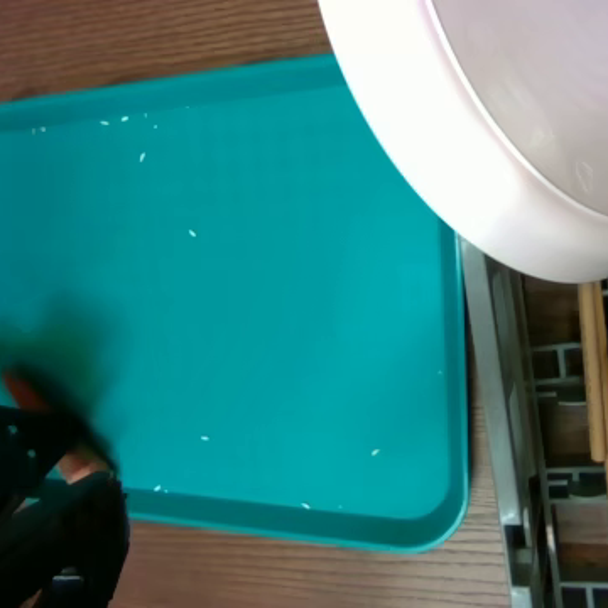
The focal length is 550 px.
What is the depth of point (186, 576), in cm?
42.3
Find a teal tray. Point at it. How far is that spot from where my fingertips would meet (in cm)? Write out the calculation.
Where the fingertips would meet: at (384, 502), depth ≈ 9.5 cm
Teal tray: at (193, 254), depth ≈ 36.7 cm
Ahead = object depth − fingertip depth = 36.7 − 9.5 = 27.2 cm
Right of the fingertips ≈ -12.8 cm
Down from the fingertips ≈ -6.7 cm
Total distance = √(ahead² + right² + down²) = √(27.2² + (-12.8)² + (-6.7)²) = 30.8 cm
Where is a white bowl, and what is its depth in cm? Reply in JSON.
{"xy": [537, 102], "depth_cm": 14.9}
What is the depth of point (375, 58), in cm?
13.2
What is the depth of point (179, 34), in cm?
34.6
